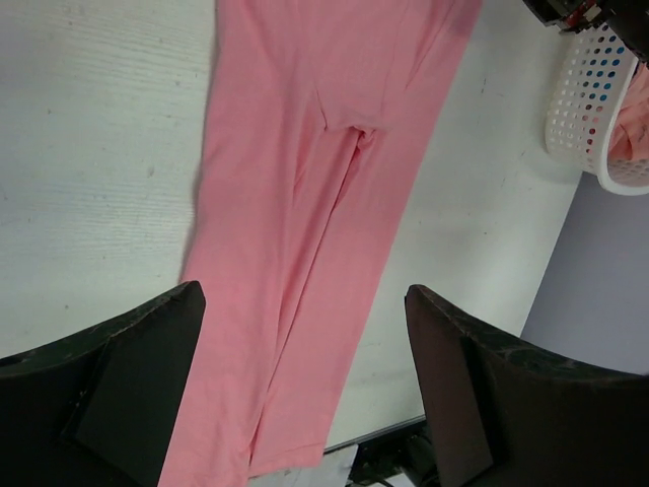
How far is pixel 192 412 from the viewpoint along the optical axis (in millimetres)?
381

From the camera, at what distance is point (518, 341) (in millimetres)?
92

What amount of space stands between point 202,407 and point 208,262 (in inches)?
6.08

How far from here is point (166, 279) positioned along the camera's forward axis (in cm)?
32.3

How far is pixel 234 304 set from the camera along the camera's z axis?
0.359 m

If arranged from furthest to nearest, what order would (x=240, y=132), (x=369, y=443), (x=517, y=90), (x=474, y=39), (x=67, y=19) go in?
(x=369, y=443) > (x=517, y=90) > (x=474, y=39) > (x=240, y=132) > (x=67, y=19)

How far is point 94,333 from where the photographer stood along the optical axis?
0.314ft

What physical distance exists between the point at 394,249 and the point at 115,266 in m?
0.283

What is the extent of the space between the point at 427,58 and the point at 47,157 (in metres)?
0.320

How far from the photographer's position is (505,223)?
54.1cm

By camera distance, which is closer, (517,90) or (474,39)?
(474,39)

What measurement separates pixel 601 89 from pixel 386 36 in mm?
267

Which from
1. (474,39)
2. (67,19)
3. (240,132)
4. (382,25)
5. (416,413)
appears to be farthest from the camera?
(416,413)

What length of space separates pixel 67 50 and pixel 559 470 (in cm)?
30.1

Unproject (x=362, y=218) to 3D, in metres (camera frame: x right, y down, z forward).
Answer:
(0.046, -0.029, 0.399)

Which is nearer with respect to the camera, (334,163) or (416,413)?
(334,163)

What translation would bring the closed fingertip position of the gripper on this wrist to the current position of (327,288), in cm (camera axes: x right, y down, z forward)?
(1.6, 2.5, 25.9)

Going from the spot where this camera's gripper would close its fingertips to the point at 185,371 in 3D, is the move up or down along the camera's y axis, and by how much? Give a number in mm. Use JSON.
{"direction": "down", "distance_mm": 25}

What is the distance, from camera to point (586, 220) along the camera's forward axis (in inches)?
25.16

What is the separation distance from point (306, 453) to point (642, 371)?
1.700ft

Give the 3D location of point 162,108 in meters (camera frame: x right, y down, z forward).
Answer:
(-0.107, -0.097, 0.276)

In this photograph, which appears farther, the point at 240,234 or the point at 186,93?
the point at 240,234

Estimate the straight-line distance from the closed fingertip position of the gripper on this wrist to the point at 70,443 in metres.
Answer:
0.089

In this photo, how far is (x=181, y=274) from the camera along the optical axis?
0.328 meters

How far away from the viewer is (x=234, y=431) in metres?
0.416

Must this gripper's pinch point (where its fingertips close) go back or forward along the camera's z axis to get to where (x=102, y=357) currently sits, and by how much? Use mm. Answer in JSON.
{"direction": "back", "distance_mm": 66}

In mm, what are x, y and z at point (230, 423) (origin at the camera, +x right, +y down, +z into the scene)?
(-89, 182, 410)
